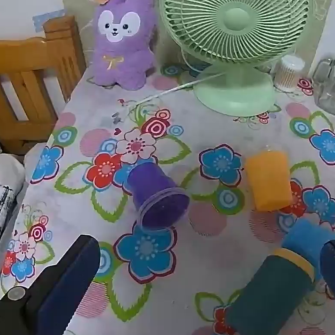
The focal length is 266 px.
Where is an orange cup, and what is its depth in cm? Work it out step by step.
Location: (268, 179)
Edge pixels: (248, 183), (290, 178)
Apparent size = √((290 − 248)² + (183 − 178)²) = 42 px
True size ≈ 5.9 cm
Distance = focal length × true size ÷ apparent size = 266 × 5.9 ÷ 42 = 37.4 cm
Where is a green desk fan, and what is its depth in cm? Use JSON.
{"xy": [233, 24], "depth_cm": 31.9}
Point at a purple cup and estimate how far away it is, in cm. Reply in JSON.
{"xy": [158, 197], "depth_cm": 30.4}
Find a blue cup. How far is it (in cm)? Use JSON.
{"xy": [309, 242], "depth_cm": 30.0}
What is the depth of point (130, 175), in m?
0.352
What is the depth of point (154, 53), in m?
0.580
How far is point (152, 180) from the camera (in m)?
0.326
